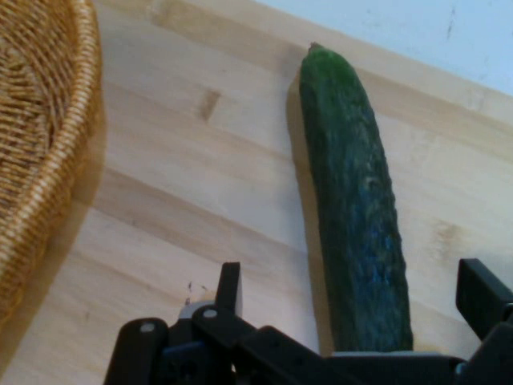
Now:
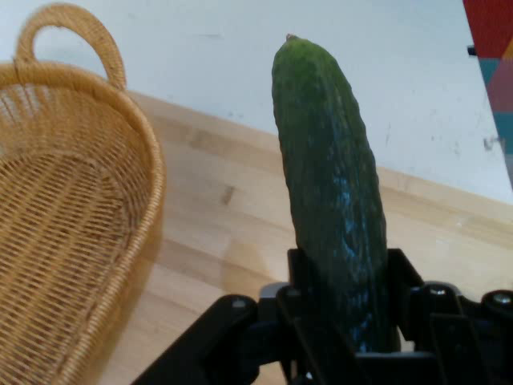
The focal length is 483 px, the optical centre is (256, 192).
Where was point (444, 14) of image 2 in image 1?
out of view
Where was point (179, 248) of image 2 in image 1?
[129, 184]
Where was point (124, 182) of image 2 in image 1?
[44, 74]
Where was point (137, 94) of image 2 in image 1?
out of view
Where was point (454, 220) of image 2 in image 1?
out of view
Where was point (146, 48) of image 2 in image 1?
out of view
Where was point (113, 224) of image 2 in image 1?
[25, 143]
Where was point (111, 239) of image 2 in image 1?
[20, 166]
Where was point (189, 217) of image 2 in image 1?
[147, 137]
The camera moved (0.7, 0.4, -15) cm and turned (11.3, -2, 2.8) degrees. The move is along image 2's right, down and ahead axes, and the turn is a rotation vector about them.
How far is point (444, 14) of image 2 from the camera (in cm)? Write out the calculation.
Match in image 1: out of view, so can't triangulate
Depth ≈ 57.6 cm
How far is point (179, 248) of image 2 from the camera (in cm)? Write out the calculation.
Match in image 1: (129, 184)
Lens distortion: small
Without the rotation = (129, 184) rotated by (-11.3, 2, -2.8) degrees = (147, 286)
Disparity in y = 286 - 248 = 38 px
Pixels from centre = 286 - 192 = 94 px
Depth = (focal length · move down - pixels from centre · move ahead) / disparity = (483 · 0.4 - 94 · (-15)) / 38 = (193.2 - (-1410)) / 38 = 1603.2 / 38 = 42.2 cm
